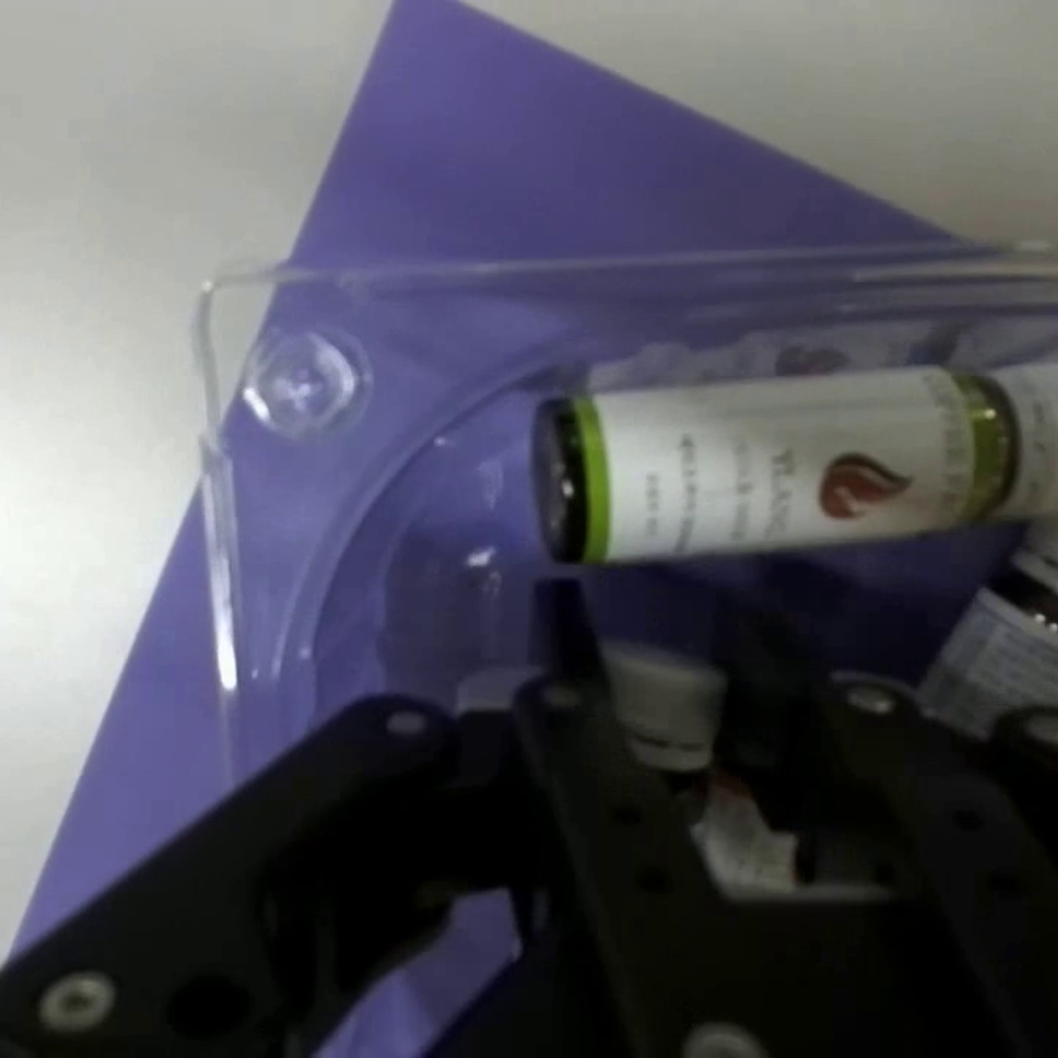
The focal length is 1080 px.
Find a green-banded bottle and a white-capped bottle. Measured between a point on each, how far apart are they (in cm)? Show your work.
Green-banded bottle: pixel (781, 469), depth ≈ 14.6 cm
White-capped bottle: pixel (664, 709), depth ≈ 14.7 cm
Difference in the image plane ≈ 3.6 cm
Depth difference = 14.7 - 14.6 = 0.1 cm
Total distance = sqrt(difference in the image plane^2 + depth difference^2) = sqrt(3.6^2 + 0.1^2) = 3.6 cm
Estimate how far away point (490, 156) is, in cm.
18.5
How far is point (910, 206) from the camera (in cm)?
19.2
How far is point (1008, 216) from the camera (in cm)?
19.4
